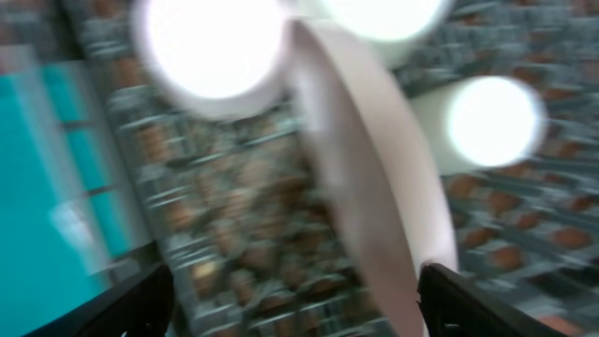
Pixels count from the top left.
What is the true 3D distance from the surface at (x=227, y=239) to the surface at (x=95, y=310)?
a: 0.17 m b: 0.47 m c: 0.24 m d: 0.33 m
c
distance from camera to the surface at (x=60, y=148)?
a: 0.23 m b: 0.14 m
a
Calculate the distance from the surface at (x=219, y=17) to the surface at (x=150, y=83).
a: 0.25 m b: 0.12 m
b
